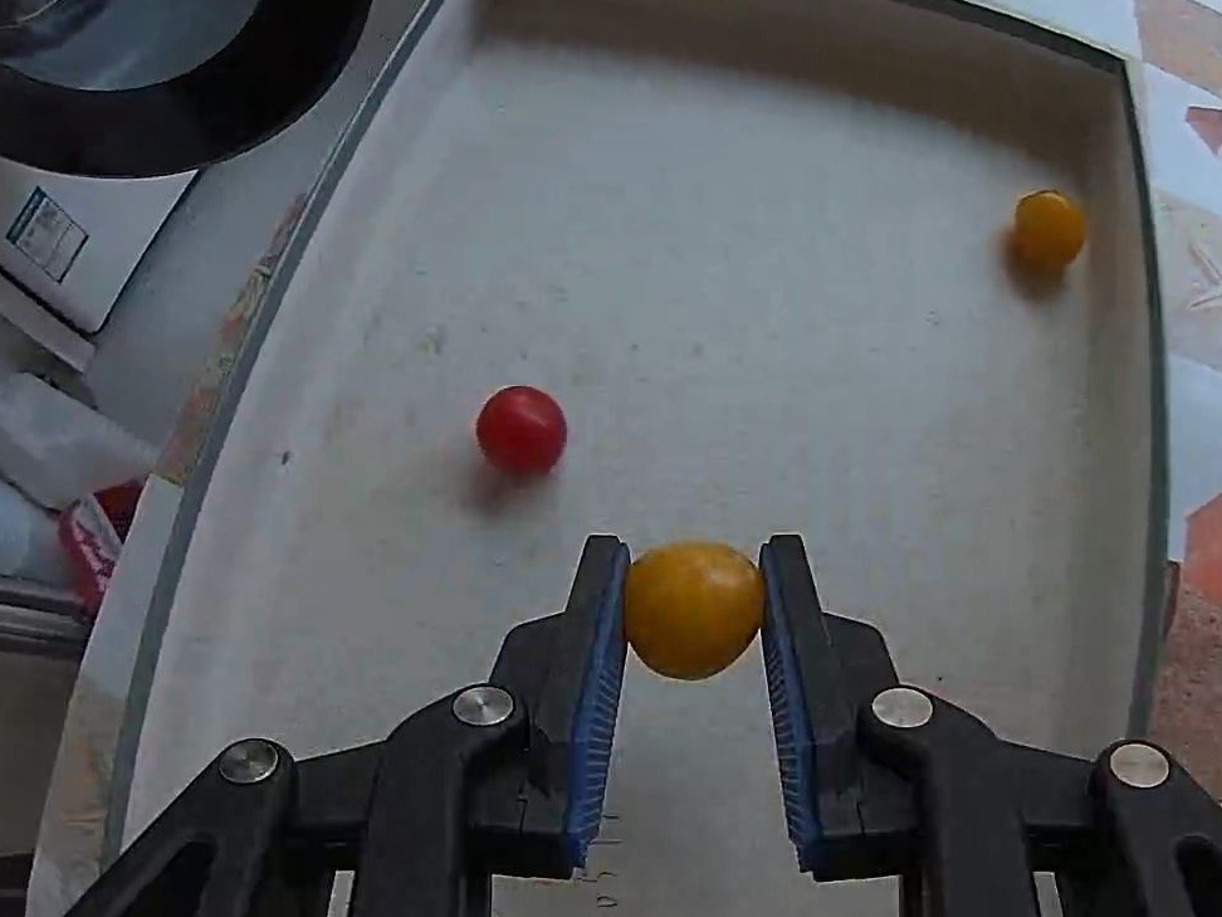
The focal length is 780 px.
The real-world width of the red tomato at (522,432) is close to 0.8 inches.
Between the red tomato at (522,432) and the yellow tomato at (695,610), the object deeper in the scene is the red tomato.
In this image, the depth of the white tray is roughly 8.7 inches.
